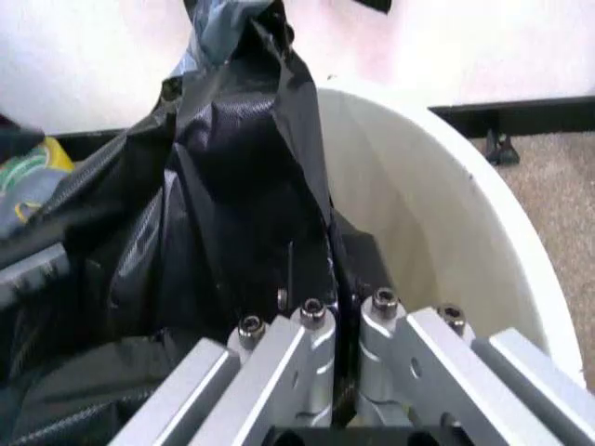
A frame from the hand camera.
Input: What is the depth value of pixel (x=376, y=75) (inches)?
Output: Around 19.3 in
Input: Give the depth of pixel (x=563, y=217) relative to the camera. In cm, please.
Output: Around 44.6 cm
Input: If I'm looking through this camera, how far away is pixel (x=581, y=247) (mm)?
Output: Around 420 mm
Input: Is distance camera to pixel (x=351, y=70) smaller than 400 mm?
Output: No
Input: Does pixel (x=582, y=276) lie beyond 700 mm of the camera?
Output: No
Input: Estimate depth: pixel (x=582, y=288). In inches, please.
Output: Around 15.5 in
